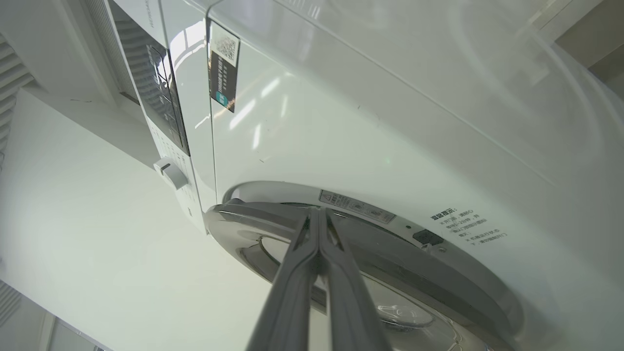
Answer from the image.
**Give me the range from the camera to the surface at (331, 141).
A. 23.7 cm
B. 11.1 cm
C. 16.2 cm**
C.

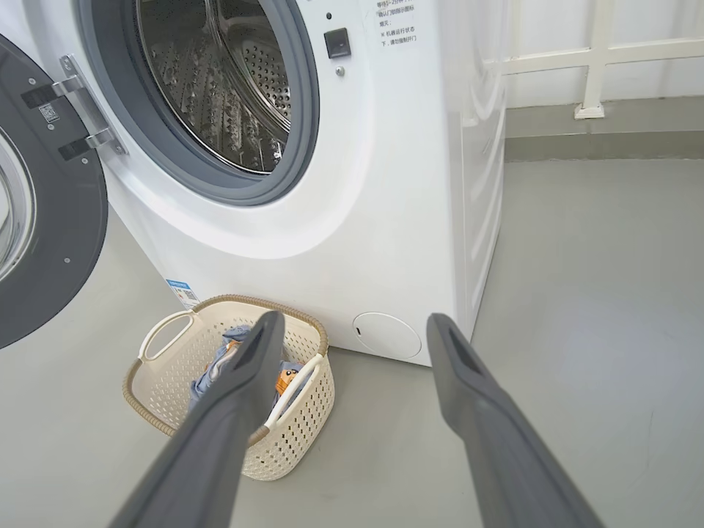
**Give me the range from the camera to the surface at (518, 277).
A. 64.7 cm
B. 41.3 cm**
A.

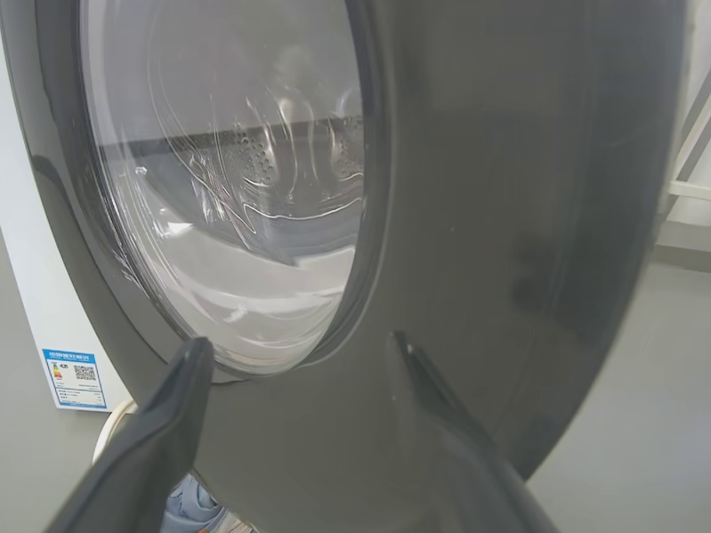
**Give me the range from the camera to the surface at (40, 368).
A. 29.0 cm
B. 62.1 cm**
B.

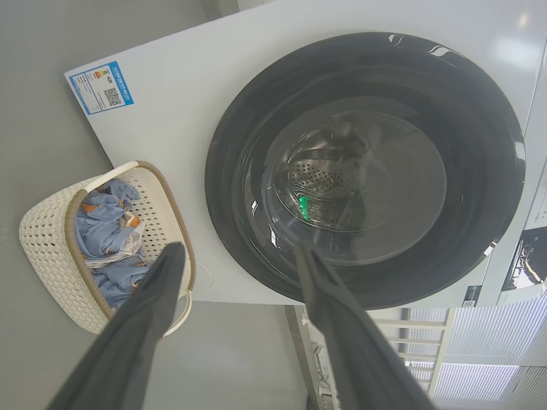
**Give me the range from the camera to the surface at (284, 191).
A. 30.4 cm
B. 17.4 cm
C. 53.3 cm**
C.

